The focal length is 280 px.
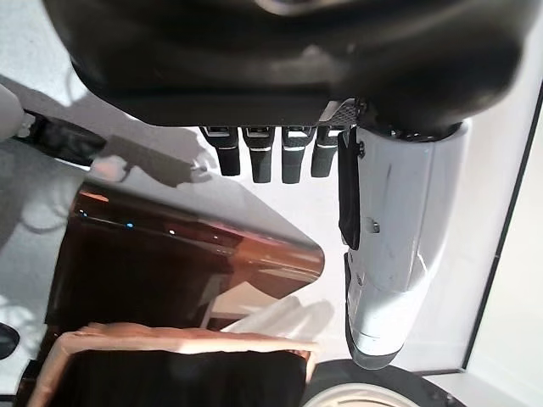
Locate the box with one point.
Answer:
(170, 264)

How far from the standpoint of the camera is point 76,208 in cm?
22.0

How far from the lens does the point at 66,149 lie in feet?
1.441
